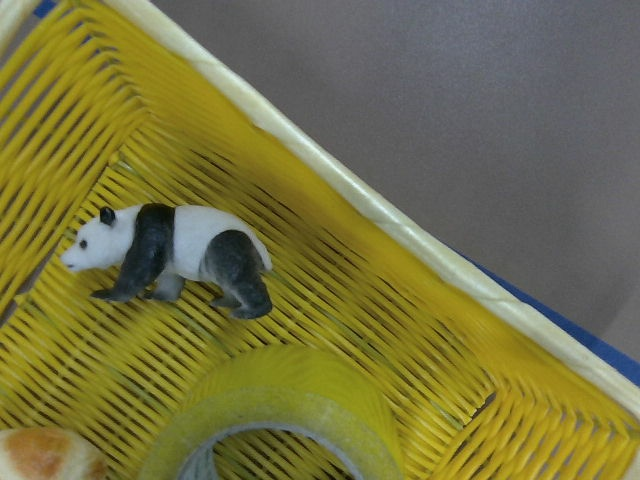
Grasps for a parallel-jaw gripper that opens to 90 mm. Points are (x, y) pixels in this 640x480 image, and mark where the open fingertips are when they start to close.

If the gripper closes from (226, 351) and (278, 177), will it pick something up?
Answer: No

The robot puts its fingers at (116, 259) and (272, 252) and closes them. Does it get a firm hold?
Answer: No

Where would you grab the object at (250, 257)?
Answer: [[127, 321], [249, 186]]

